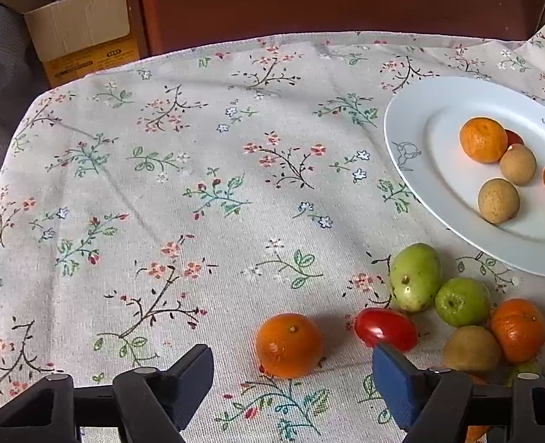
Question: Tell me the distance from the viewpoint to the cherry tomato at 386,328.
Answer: Somewhere near 176 mm.

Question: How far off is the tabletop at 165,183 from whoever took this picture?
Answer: Around 256 mm.

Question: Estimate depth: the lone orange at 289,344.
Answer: The camera is 166 mm from the lone orange at 289,344.

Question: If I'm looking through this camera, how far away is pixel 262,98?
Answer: Its depth is about 300 mm.

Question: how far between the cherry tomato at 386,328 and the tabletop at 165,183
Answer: The distance is about 163 mm.

